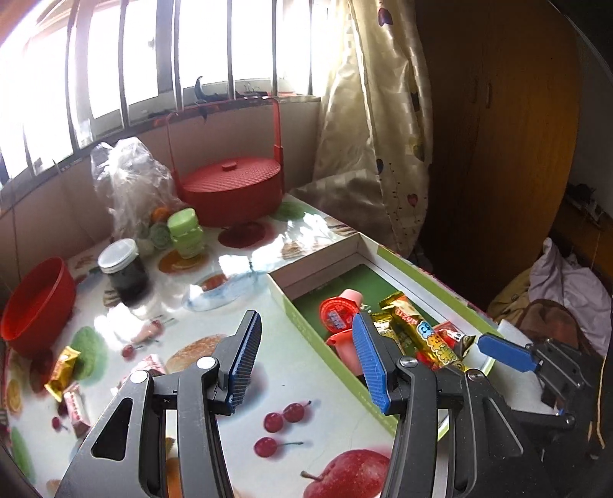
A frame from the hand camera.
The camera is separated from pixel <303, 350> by 23.0 centimeters.
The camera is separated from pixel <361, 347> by 10.0 centimeters.
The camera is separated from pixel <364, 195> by 64.3 centimeters.
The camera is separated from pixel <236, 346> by 8.9 centimeters.
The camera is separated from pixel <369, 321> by 10.8 centimeters.
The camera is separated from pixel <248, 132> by 56.2 centimeters.
